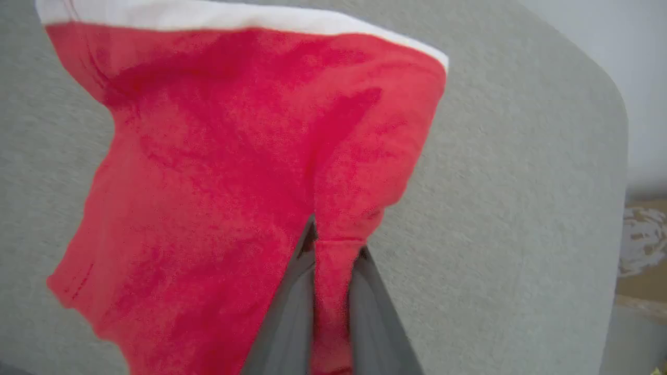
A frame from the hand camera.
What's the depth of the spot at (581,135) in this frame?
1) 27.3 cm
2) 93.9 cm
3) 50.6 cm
1

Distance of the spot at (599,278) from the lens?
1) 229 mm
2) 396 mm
1

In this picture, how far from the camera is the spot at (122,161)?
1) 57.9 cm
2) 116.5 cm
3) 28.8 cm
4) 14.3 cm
4

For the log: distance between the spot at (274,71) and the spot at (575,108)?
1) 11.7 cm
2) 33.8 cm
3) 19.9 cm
2

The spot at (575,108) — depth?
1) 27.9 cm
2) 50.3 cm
1

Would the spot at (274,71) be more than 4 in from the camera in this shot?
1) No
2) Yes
2

